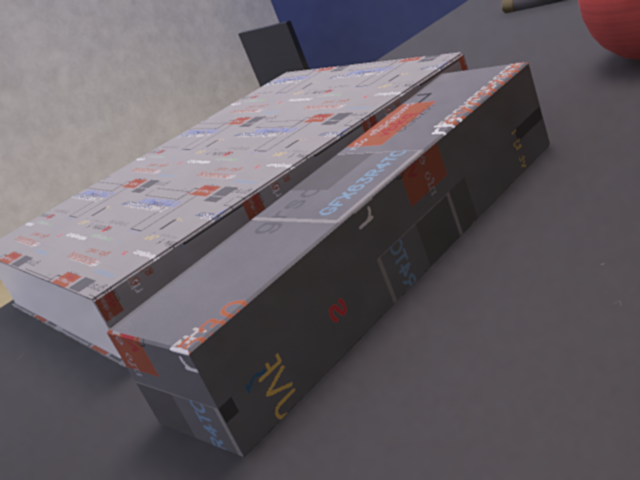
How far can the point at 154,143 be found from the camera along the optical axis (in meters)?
3.658

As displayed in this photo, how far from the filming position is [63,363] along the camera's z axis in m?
0.324

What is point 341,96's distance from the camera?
0.399m

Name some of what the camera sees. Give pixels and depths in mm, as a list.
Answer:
- box (328,259): 242 mm

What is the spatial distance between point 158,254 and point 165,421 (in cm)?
7.1

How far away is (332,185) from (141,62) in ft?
11.541

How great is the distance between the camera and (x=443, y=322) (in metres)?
0.245

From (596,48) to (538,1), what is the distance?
0.139 m

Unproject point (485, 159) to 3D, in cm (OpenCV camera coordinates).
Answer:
(6.5, -3.2, 30.0)

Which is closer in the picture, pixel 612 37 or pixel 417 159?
pixel 417 159

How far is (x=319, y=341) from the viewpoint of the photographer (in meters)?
0.241

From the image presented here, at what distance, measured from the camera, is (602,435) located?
18.0 cm

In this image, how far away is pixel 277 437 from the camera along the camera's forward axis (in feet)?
0.738

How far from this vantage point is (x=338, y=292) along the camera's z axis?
246 millimetres

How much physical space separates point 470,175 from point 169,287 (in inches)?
4.82

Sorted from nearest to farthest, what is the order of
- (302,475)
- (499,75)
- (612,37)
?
1. (302,475)
2. (499,75)
3. (612,37)

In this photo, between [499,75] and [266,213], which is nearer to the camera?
[266,213]

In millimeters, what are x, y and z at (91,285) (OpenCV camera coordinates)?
(-87, 17, 291)
